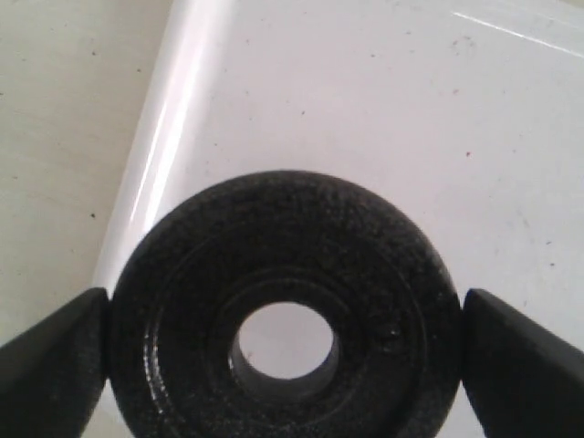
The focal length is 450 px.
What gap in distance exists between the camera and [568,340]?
18.3cm

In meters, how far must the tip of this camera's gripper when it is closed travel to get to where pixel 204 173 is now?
0.077

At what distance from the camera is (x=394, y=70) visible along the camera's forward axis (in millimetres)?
174

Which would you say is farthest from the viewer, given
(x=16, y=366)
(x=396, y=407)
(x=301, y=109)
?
(x=301, y=109)

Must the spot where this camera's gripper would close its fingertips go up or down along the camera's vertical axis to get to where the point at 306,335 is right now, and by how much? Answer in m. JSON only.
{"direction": "down", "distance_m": 0.022}

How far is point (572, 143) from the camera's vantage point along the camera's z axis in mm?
176

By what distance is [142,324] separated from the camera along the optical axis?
0.324ft

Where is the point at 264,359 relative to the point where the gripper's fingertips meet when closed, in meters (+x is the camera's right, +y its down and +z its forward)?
(-0.010, 0.032, 0.060)

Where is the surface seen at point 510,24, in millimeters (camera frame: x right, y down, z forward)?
(85, -68, 175)

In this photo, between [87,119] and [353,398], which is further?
[87,119]

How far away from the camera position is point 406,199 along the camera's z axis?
0.177 metres

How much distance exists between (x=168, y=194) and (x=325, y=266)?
9.5cm

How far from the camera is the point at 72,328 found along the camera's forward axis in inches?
3.76

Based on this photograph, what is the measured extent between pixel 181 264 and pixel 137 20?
0.116 metres

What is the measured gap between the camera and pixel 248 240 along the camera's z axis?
0.099 metres

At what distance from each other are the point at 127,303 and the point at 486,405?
84mm

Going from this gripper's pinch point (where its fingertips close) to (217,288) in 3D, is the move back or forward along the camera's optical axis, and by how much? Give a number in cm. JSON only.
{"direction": "back", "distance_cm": 2.0}

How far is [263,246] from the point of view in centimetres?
9.9

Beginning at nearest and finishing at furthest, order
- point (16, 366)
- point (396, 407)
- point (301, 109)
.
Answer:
1. point (16, 366)
2. point (396, 407)
3. point (301, 109)

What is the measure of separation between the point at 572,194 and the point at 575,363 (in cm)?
11.9

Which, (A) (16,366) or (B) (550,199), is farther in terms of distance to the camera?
(B) (550,199)

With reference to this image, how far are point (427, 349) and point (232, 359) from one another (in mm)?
44

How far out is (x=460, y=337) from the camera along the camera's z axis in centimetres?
10.3

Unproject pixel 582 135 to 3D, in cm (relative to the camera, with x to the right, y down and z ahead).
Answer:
(11.3, -2.5, 17.6)

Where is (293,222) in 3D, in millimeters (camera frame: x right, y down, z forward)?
(1, 5, 99)
